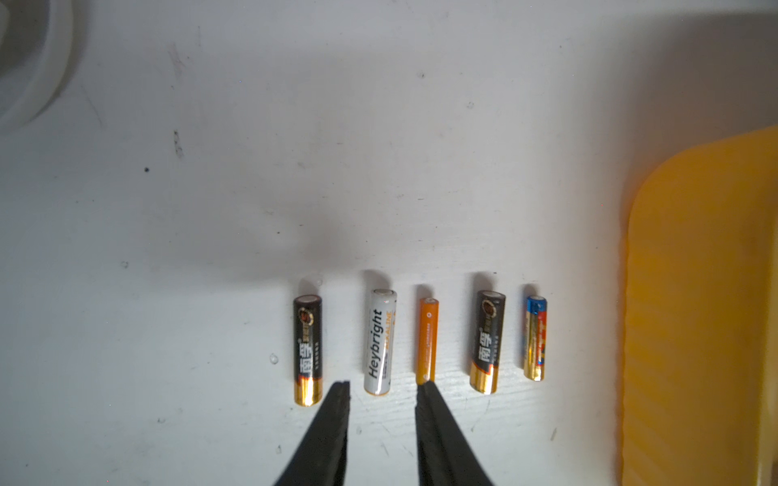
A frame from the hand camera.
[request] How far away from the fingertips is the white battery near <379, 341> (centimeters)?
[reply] 3.9 centimetres
